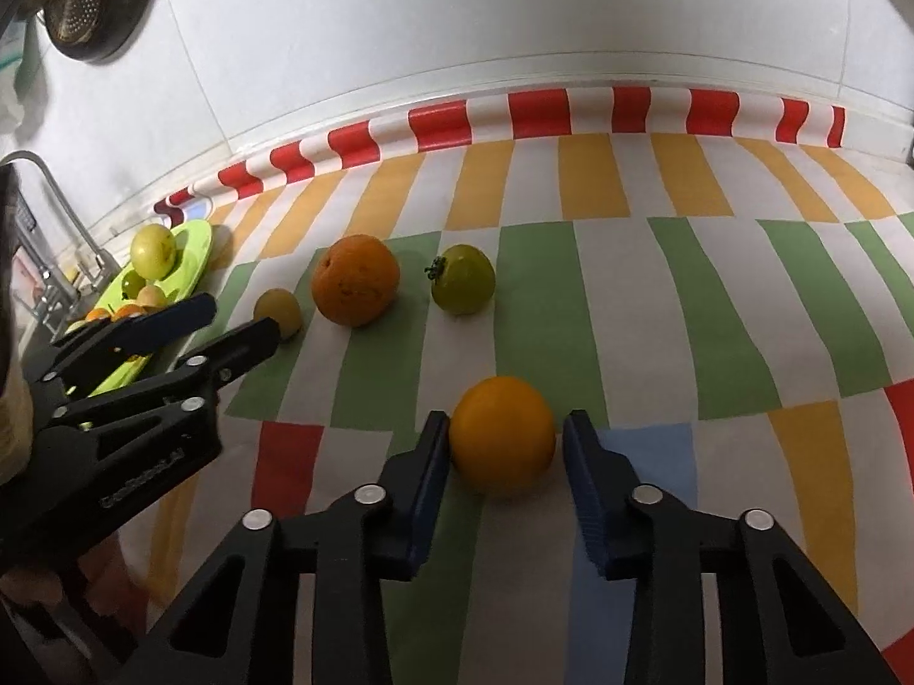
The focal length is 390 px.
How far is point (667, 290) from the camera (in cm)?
16.2
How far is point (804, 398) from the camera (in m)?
0.117
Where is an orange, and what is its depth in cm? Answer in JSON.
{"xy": [502, 433], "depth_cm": 10.3}
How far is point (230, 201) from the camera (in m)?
0.313
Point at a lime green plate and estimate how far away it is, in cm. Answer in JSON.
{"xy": [191, 234], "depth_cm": 25.6}
